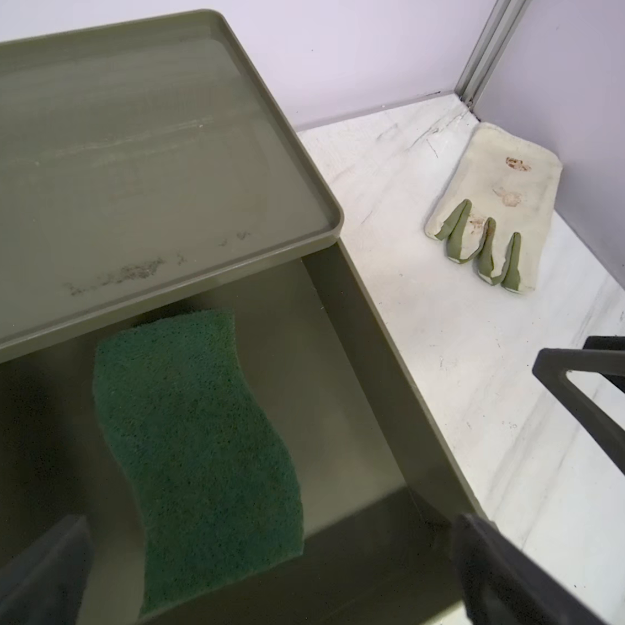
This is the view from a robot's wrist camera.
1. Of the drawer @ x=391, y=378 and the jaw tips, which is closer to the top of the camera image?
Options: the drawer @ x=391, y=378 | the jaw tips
the drawer @ x=391, y=378
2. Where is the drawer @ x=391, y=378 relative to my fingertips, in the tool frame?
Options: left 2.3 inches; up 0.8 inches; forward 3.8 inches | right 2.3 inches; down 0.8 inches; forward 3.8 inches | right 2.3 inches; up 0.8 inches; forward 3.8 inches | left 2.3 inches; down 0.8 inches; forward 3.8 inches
right 2.3 inches; down 0.8 inches; forward 3.8 inches
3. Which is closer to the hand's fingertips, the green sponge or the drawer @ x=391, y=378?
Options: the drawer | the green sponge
the green sponge
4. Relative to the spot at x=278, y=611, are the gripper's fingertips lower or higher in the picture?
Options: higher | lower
higher
